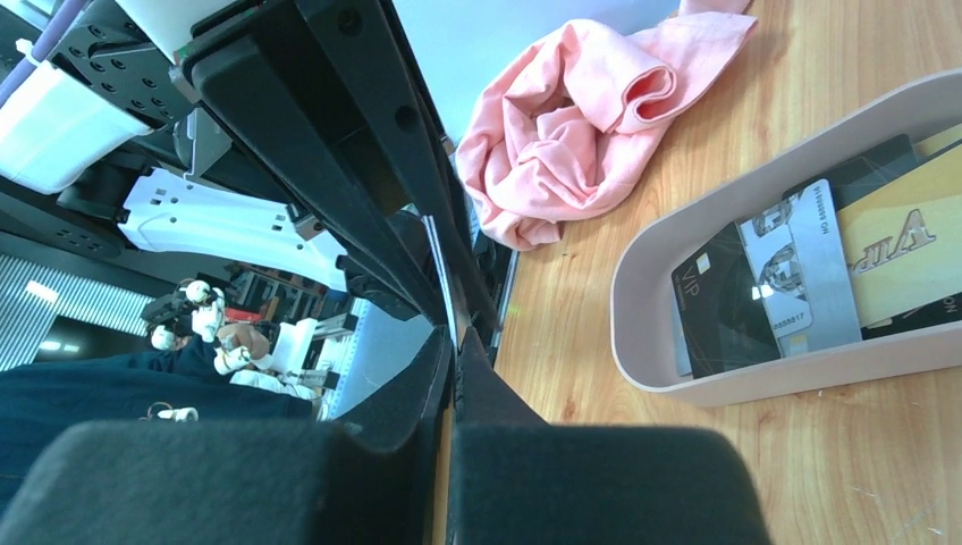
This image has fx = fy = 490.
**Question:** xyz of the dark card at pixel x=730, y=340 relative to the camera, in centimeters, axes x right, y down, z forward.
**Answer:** [12.9, 3.6, 24.7]

